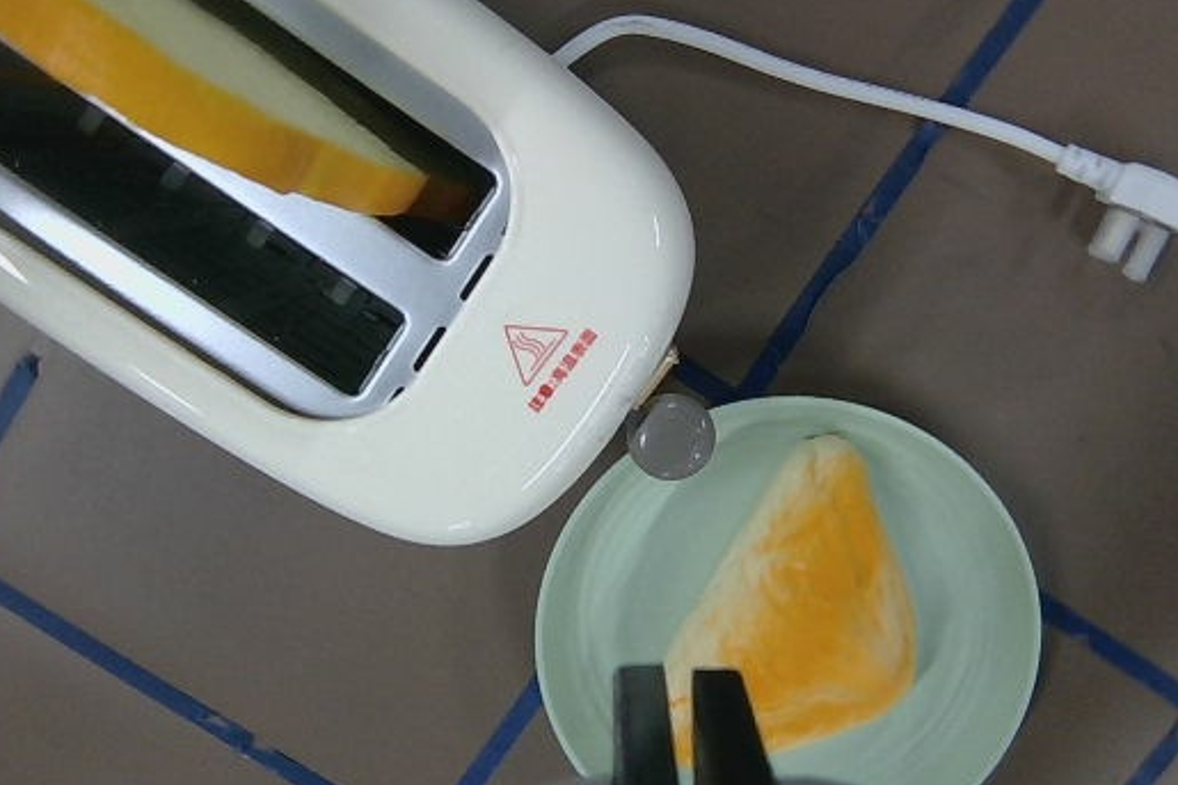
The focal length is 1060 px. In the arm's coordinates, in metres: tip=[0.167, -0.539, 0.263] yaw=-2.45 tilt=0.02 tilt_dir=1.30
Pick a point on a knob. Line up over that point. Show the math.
Knob: at (669, 440)
Where the gripper would land: (639, 428)
Gap right in the picture ≈ 0.005 m
Gap up in the picture ≈ 0.022 m
Picture right, in the arm's axes = (cos(yaw), sin(yaw)) = (cos(-2.45), sin(-2.45)) = (-0.770, -0.638)
Picture up, in the arm's axes = (-sin(yaw), cos(yaw)) = (0.638, -0.770)
Move = gap right · picture right + gap up · picture up = 0.005 · (-0.770, -0.638) + 0.022 · (0.638, -0.770) = (0.010, -0.020) m
Goal = tip + move = (0.167, -0.539) + (0.010, -0.020) = (0.177, -0.559) m
Length of the move = √(0.010² + (-0.020)²) = 0.022 m
Lined up before the move (within 0.02 m)? 0.022 ≥ 0.02, so no
